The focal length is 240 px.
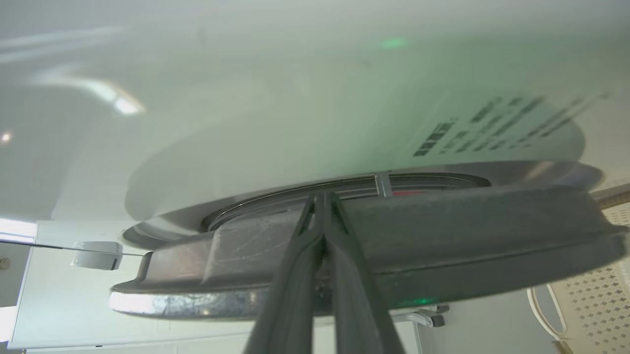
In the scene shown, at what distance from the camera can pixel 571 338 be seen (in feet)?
1.17
